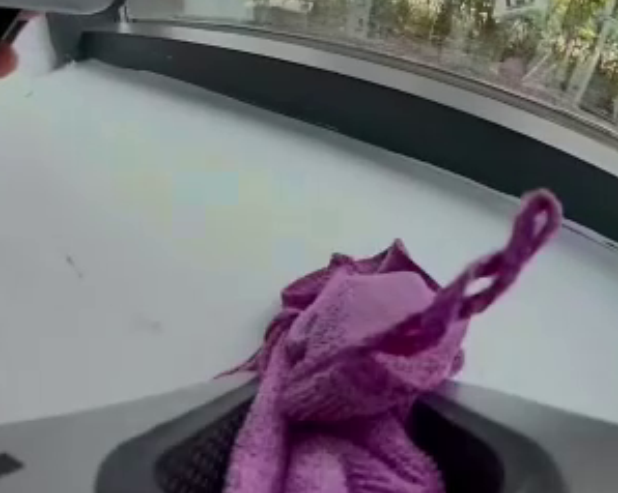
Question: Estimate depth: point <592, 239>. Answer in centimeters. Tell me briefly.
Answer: 17.2 cm, roughly.

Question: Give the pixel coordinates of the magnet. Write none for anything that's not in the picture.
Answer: none

